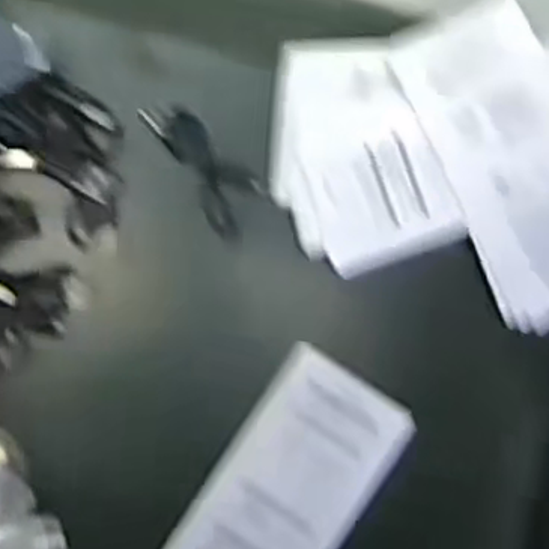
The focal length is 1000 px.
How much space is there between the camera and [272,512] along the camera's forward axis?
417 millimetres

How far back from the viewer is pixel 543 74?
0.404 metres

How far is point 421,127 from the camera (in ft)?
1.322

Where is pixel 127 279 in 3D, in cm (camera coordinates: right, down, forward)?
(-9.6, 0.3, 64.9)

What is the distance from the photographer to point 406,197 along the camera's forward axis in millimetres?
403

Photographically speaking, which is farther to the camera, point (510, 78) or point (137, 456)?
point (137, 456)

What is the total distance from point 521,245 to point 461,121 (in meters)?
0.056

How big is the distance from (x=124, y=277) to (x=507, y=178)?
31.1 centimetres

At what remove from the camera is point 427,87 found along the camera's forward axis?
1.315ft

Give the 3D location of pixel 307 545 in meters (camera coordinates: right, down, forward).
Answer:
(0.013, 0.108, 0.417)

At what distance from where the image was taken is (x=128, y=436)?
26.38 inches

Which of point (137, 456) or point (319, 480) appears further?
point (137, 456)

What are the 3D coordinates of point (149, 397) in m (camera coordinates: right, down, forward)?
(-0.083, 0.081, 0.671)

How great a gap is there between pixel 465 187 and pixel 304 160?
0.217 feet

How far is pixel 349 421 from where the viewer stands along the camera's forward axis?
419mm

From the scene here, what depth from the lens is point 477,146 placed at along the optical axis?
40.4cm

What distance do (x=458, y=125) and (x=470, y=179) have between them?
2.2cm

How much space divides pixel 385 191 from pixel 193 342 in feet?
0.969

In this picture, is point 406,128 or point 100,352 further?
point 100,352

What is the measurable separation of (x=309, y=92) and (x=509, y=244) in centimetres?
10.1

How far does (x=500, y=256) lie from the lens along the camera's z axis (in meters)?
0.410
